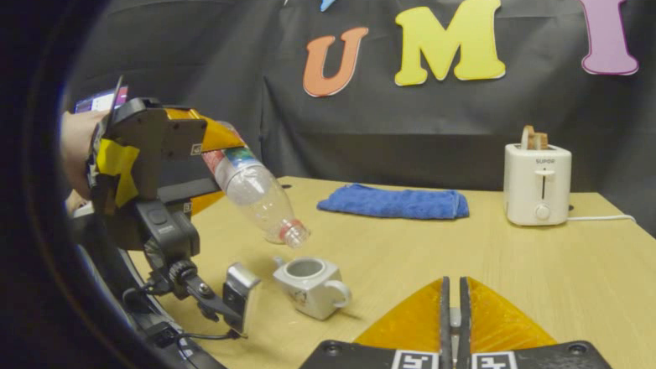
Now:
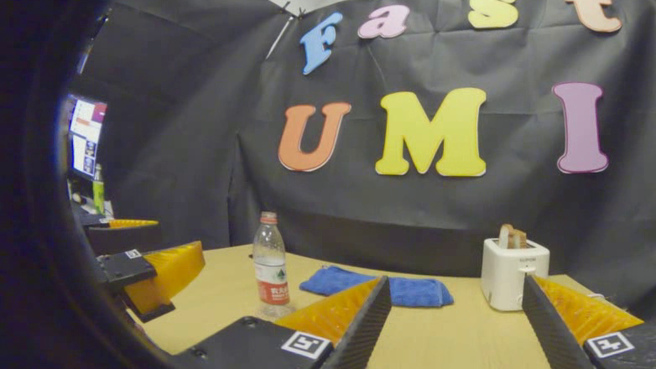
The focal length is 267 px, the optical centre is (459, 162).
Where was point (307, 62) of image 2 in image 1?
[323, 0]
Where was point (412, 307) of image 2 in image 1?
[424, 219]
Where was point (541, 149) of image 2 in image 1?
[563, 49]
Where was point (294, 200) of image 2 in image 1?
[320, 125]
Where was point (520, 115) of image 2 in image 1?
[538, 17]
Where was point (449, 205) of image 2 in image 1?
[469, 110]
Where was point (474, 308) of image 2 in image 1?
[491, 222]
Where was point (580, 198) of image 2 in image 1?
[609, 104]
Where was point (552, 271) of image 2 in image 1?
[577, 182]
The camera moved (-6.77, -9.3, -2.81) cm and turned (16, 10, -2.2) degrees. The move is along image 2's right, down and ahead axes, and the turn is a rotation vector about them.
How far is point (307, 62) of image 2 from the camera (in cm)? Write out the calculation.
Match in image 1: (323, 0)
Lens distortion: too large to triangulate
Depth ~ 100.2 cm
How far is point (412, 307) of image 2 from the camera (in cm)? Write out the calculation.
Match in image 1: (424, 219)
Lens distortion: too large to triangulate
Depth ~ 50.3 cm
